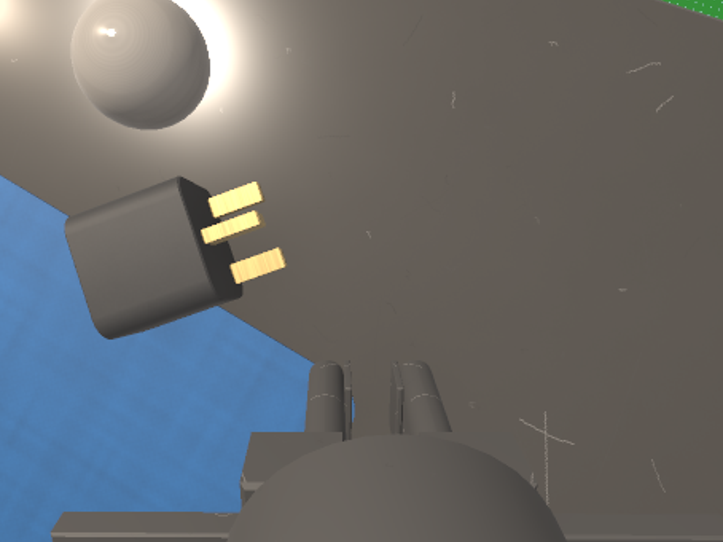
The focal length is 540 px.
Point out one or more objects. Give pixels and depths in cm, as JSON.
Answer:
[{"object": "ball", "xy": [140, 59], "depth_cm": 13.9}, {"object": "plug", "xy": [164, 254], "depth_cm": 14.1}]

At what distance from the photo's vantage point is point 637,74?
0.570 ft

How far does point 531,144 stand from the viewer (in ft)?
0.571

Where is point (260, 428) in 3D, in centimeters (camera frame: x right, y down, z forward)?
(-3.3, 5.1, 17.4)

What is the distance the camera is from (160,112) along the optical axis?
150mm

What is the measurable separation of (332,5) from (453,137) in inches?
2.35

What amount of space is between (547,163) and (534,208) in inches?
0.58

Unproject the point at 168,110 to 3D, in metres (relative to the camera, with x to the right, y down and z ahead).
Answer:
(-0.056, -0.047, 0.151)

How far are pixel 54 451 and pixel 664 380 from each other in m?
0.198

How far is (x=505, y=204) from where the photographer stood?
0.174m

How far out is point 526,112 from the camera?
6.86 inches

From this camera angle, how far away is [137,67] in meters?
0.139

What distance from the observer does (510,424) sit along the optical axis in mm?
174

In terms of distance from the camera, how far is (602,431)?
6.81 inches

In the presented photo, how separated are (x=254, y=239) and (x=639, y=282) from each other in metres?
0.123
